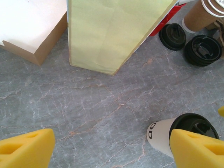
Ignoring left-right and up-down, how far ahead of the fingers along the gripper's pointing direction is the cardboard box at [31, 24]? Roughly 0.250 m
The cardboard box at [31, 24]: lateral and vertical shift needed to align the TCP? 0.175 m to the left; 0.060 m up
